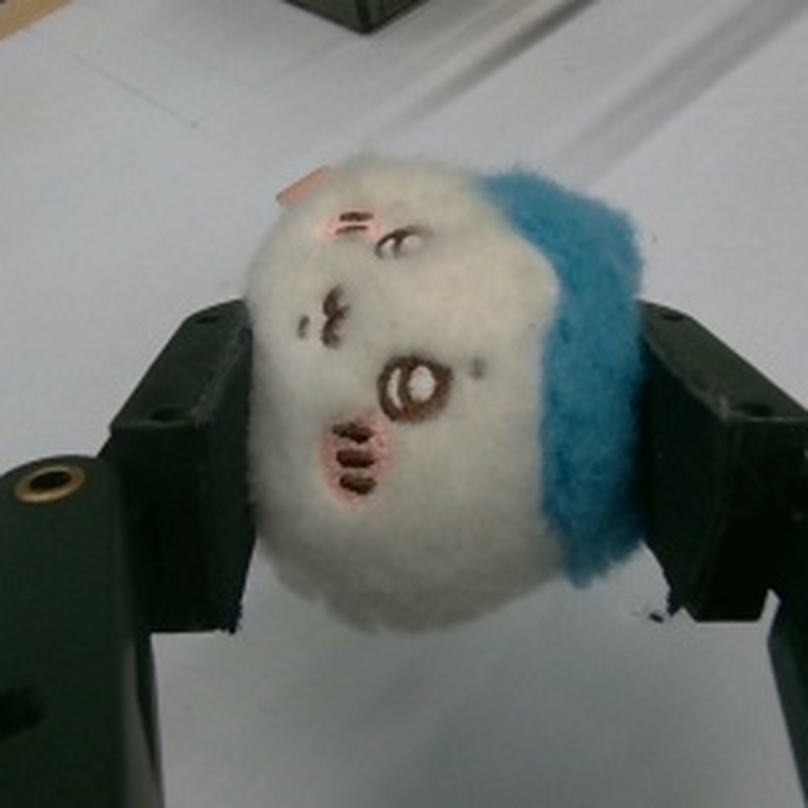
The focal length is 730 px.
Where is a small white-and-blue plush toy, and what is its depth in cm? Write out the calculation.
Location: (435, 405)
Opposite edges: (444, 166), (444, 624)
Size in the image = 624 - 166 = 458 px
Physical size ≈ 6.3 cm
Distance from the camera = focal length × physical size / size in the image = 730 × 6.3 / 458 = 10.0 cm
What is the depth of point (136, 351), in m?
0.209
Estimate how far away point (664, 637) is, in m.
0.143
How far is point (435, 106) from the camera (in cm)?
25.6
